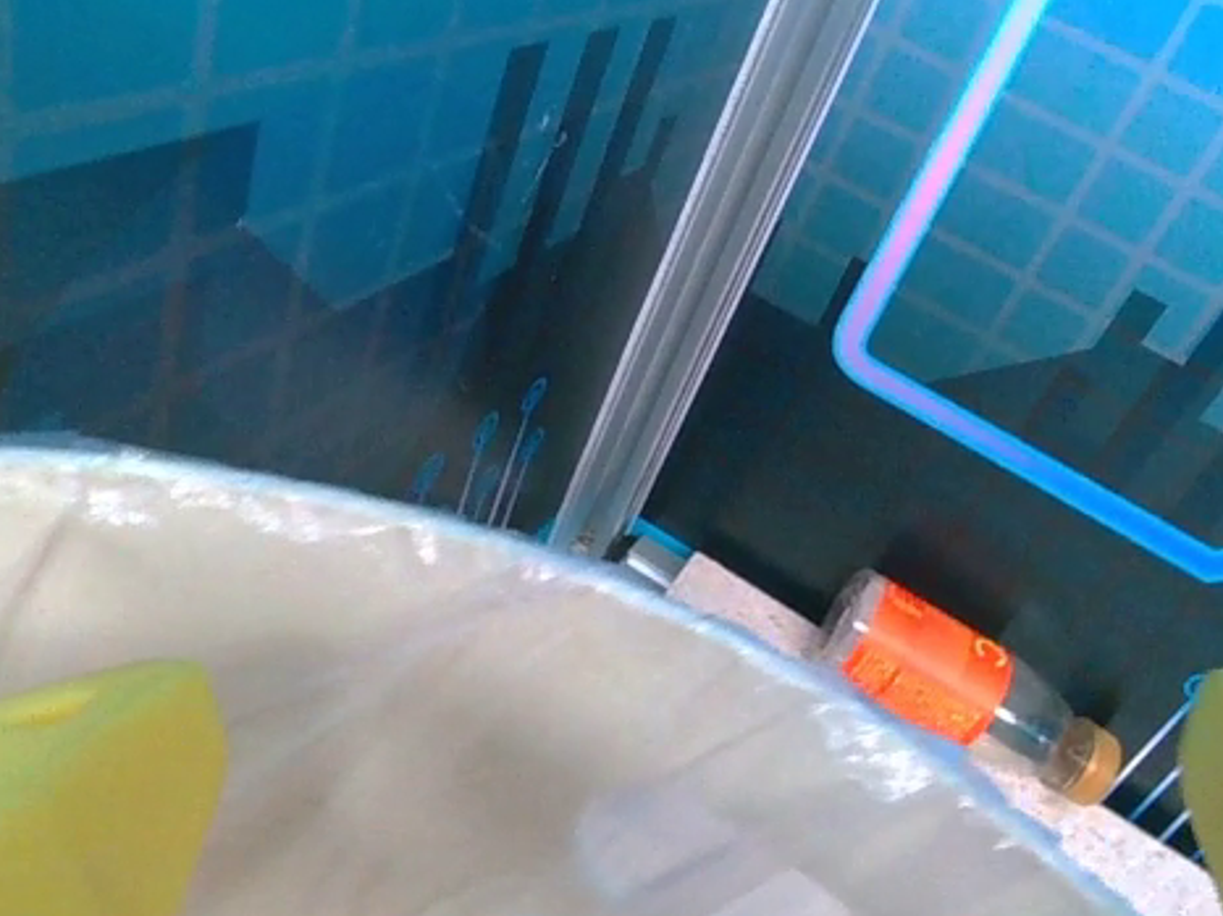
Input: Tell me the width of the orange-labelled bottle in the real world.
Options: 11.3 cm | 5.3 cm
Output: 5.3 cm
Input: What is the maximum extent of the orange-labelled bottle?
Options: 10.3 cm | 6.5 cm | 16.3 cm | 25.9 cm
Output: 16.3 cm
